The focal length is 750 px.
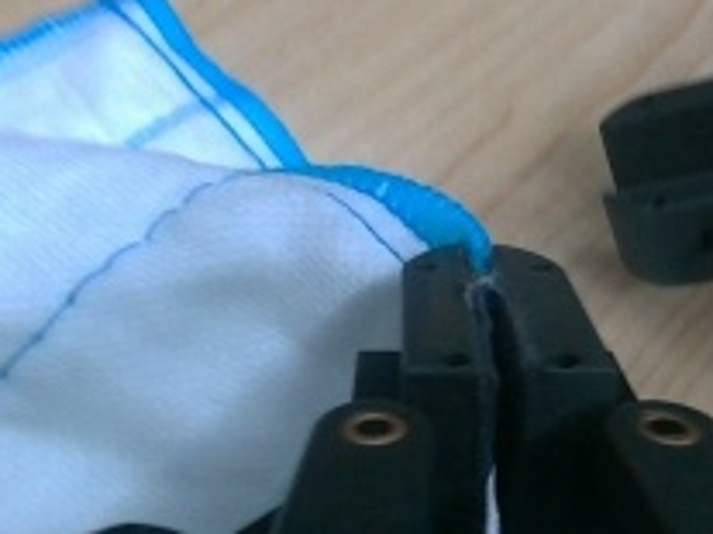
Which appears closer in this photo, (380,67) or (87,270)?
(87,270)

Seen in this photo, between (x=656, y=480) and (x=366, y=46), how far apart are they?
171 mm

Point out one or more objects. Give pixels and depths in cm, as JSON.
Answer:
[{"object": "stitched blue hem", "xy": [394, 187], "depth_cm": 15.5}]

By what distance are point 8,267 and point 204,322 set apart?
39 mm

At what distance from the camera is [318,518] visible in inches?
2.37

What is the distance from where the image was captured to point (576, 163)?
203 mm

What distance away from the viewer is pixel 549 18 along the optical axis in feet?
0.77

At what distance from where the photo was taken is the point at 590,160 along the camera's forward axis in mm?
205

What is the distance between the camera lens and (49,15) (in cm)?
19.6

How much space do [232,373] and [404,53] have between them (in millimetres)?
113

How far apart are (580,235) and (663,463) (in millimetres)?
131

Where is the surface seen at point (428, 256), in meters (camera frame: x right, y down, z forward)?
(0.012, -0.002, 0.120)

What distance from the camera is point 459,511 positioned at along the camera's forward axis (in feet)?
0.26

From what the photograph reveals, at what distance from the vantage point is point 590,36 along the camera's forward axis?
0.23 metres

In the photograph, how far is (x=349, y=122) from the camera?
0.20 metres

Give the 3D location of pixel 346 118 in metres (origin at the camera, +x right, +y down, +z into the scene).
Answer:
(-0.002, -0.038, 0.196)

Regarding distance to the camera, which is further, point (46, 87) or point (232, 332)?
point (46, 87)
